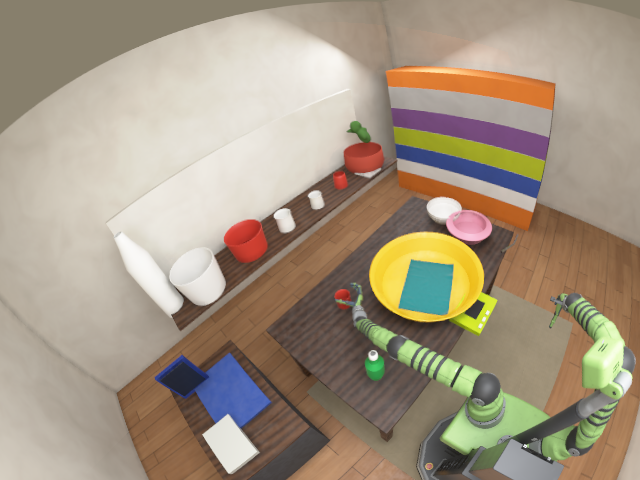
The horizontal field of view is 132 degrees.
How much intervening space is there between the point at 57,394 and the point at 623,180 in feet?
19.356

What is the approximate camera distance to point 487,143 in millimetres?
2453

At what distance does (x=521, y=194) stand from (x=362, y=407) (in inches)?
106.89

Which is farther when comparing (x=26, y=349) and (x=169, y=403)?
(x=169, y=403)

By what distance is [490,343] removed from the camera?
1866 millimetres

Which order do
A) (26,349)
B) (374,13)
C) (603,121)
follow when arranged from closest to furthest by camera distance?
(26,349) < (603,121) < (374,13)

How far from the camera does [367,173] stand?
2.266 meters

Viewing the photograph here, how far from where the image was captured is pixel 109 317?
1.960 meters

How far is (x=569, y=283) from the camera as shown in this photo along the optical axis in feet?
6.464

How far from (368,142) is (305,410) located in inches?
87.59

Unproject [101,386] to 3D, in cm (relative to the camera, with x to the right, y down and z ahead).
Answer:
(-227.4, 152.4, 197.0)

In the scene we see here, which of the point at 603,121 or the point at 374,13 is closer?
the point at 603,121

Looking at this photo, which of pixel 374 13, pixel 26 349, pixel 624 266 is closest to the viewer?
pixel 26 349

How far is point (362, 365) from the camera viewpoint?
4.400 ft

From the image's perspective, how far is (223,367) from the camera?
161.3 cm

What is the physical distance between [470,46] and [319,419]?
13.423 feet

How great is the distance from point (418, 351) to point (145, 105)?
2.339 m

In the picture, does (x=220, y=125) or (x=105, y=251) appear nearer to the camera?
(x=105, y=251)

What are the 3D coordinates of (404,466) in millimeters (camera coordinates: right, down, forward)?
(567, 1520, 1368)

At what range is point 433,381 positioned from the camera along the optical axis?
5.880ft

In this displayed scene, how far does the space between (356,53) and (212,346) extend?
12.056ft

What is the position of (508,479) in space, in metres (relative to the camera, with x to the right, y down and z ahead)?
(0.493, 0.626, 0.408)

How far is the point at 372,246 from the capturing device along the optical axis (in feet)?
6.545
